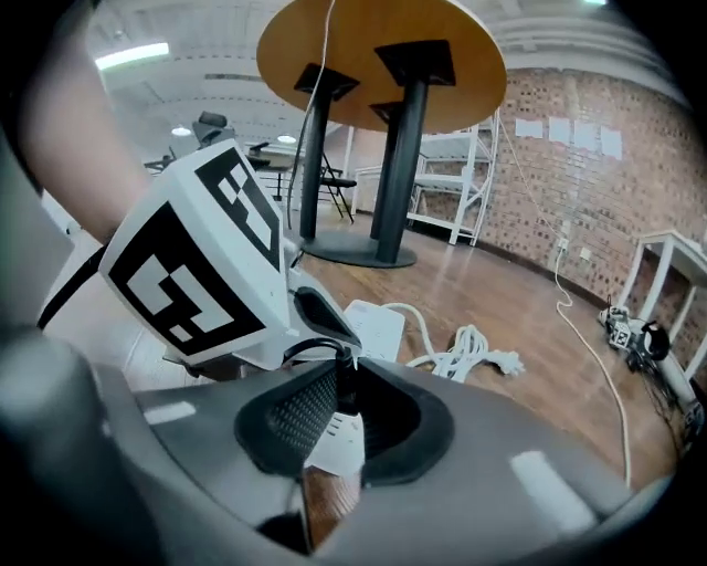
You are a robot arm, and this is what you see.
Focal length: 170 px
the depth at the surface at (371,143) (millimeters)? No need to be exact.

2552 mm

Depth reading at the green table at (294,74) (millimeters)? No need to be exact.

This photo doesn't show any green table.

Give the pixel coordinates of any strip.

(376,322)

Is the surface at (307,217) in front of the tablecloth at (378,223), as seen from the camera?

This photo doesn't show any tablecloth.

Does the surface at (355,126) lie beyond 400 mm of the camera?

yes

